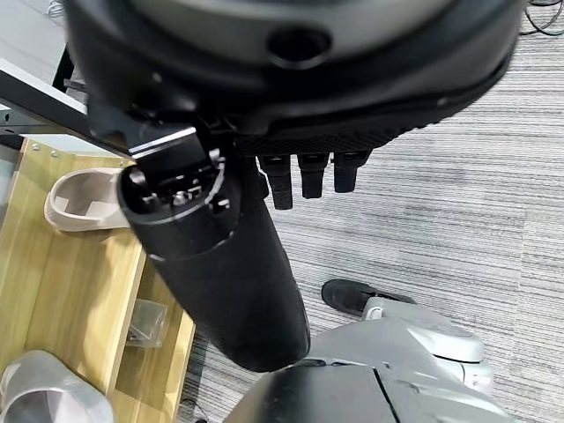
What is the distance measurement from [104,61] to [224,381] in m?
0.726

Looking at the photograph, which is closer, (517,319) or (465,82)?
(465,82)

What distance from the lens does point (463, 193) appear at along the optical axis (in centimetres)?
55.5

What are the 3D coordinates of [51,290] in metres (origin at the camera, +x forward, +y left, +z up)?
(0.459, 0.397, -0.124)

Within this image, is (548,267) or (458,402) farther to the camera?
(548,267)

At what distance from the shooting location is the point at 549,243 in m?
0.496

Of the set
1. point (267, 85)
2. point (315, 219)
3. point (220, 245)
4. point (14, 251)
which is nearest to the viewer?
point (267, 85)

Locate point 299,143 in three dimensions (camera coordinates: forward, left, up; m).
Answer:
(0.074, -0.005, 0.021)

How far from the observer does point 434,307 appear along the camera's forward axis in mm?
532

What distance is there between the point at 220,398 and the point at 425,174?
0.695m

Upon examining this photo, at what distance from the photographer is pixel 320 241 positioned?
0.622 m

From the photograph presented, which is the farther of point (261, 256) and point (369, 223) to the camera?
point (369, 223)

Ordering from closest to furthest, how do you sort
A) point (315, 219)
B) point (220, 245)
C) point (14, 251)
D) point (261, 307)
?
point (220, 245) < point (261, 307) < point (14, 251) < point (315, 219)

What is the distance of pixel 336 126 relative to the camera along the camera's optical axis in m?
0.063

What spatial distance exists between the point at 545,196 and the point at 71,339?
885mm

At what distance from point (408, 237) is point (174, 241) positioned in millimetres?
580

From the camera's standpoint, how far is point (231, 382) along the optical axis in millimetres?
630

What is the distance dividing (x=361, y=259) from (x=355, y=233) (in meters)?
0.058

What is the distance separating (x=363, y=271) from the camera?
58.1 cm

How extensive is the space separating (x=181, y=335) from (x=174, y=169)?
61.8 centimetres

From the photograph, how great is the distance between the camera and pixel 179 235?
0.229 ft

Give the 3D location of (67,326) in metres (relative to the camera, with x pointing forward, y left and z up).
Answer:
(0.435, 0.350, -0.177)

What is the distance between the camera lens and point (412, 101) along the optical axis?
57mm
